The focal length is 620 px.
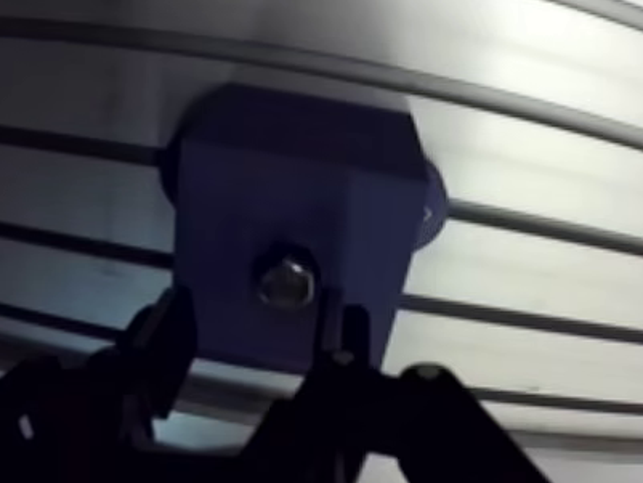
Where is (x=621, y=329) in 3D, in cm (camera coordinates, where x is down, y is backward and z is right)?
(4.6, -29.0, 15.5)

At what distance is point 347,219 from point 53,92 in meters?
0.146

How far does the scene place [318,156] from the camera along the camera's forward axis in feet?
0.596

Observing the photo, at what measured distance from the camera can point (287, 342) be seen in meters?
0.205

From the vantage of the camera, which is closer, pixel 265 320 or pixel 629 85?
pixel 265 320

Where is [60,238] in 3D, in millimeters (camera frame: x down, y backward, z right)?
(-2, -281, -128)

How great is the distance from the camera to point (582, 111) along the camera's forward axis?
233mm

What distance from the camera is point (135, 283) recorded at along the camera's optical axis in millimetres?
284

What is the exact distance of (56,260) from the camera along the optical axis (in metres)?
0.281

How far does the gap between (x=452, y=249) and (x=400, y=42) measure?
0.309 feet

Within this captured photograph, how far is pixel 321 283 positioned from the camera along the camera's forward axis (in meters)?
0.195

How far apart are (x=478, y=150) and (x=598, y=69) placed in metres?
0.061

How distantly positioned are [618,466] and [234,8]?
12.63 inches

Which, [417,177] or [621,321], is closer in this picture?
[417,177]

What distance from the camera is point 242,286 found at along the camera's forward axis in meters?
0.196

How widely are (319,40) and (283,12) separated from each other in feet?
0.059

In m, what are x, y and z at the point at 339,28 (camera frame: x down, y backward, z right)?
(-0.081, -0.223, 0.006)

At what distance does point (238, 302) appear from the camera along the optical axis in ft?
0.652

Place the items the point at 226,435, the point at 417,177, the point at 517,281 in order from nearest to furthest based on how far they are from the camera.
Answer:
1. the point at 417,177
2. the point at 517,281
3. the point at 226,435

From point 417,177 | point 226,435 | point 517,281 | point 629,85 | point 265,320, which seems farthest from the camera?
point 226,435

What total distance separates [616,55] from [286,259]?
0.512 feet

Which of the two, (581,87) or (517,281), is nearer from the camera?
(581,87)

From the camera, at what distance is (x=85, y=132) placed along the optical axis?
9.76 inches
